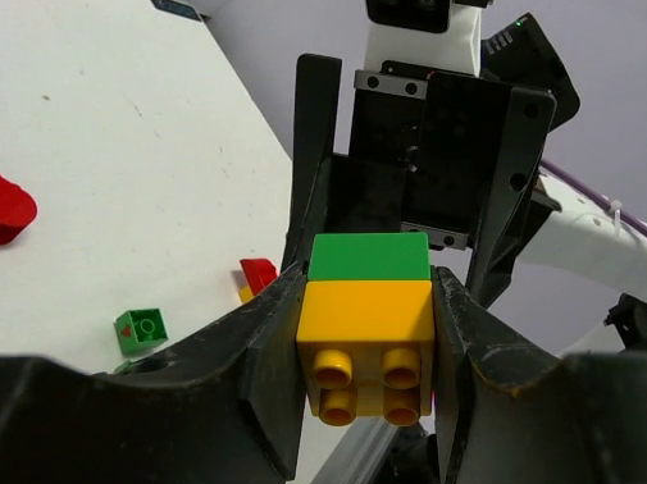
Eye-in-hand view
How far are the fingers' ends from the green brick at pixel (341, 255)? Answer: Around 1.7 cm.
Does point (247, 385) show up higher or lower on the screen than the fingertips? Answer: Lower.
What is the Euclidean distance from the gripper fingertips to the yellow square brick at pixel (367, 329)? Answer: Around 3.4 cm.
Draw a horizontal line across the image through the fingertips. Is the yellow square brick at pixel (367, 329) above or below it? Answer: Below.
